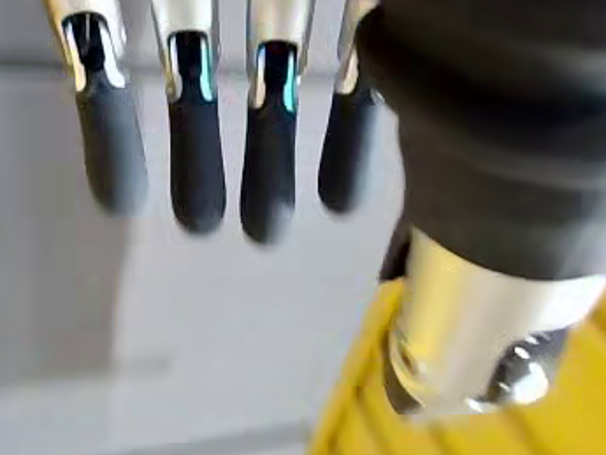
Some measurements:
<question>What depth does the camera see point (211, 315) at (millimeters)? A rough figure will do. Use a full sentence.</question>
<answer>Seen from the camera, point (211, 315) lies at a depth of 1194 millimetres.</answer>
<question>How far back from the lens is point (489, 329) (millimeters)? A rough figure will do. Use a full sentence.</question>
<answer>The z-distance from the camera to point (489, 329) is 85 millimetres.</answer>
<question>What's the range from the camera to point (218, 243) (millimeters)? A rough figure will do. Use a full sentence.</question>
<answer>Point (218, 243) has a depth from the camera of 1066 millimetres.</answer>
